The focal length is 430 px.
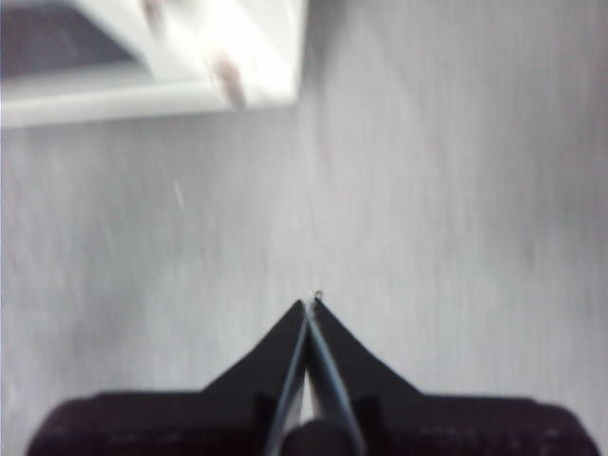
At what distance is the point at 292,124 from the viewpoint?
0.369 metres

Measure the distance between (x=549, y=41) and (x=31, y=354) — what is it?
0.513 meters

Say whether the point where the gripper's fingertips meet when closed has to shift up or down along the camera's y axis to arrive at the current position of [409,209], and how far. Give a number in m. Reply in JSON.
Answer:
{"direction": "up", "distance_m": 0.039}

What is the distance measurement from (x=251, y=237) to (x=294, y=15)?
17.1 centimetres

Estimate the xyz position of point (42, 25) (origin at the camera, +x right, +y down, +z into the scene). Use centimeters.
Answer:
(-16.7, -12.5, 26.5)

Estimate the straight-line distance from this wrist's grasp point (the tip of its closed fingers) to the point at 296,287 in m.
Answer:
0.203

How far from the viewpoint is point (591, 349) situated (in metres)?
0.265

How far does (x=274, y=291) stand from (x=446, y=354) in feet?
0.447

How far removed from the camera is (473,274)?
29.6 centimetres

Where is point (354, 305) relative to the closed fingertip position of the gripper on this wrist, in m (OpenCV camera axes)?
(0.032, 0.033, 0.184)

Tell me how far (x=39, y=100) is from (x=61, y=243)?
0.447 feet

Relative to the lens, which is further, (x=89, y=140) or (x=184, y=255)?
(x=89, y=140)

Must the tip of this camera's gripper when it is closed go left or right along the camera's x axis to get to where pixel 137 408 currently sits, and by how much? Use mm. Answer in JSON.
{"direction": "left", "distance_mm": 22}

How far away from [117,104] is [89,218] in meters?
0.122

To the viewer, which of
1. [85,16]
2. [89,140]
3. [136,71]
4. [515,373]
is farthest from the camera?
[89,140]

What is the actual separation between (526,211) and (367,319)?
5.26 inches

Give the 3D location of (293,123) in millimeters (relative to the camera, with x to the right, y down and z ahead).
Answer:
(-16, -89, 369)

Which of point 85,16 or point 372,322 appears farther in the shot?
point 372,322

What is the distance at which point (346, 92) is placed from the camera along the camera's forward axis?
359mm

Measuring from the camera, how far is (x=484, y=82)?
32.4 centimetres

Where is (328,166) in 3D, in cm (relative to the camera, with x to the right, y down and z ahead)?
(1.4, -4.9, 35.0)

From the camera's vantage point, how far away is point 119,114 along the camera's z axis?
0.381m

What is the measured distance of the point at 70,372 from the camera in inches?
15.12

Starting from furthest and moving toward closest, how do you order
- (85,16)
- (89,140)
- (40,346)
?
(89,140), (40,346), (85,16)

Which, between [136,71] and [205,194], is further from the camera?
[205,194]

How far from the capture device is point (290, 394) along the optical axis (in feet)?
0.296

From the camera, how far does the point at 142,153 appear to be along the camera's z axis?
414 mm
